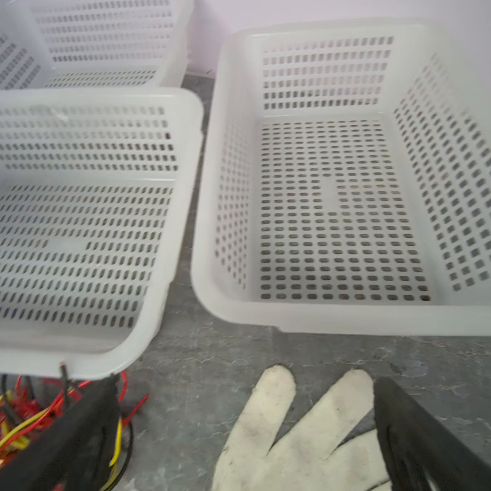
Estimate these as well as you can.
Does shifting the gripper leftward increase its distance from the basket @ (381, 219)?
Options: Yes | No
Yes
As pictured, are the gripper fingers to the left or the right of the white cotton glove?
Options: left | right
left
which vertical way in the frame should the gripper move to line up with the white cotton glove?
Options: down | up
down
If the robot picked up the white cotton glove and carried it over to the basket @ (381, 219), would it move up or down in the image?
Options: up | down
up
